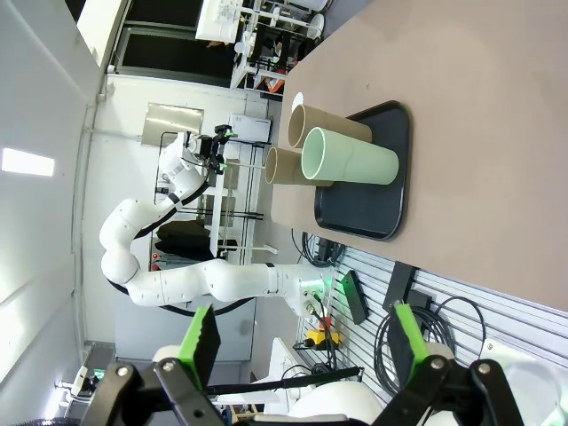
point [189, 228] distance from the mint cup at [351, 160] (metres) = 3.8
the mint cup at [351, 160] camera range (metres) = 0.5
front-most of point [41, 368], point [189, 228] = point [41, 368]
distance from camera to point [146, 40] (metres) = 4.0
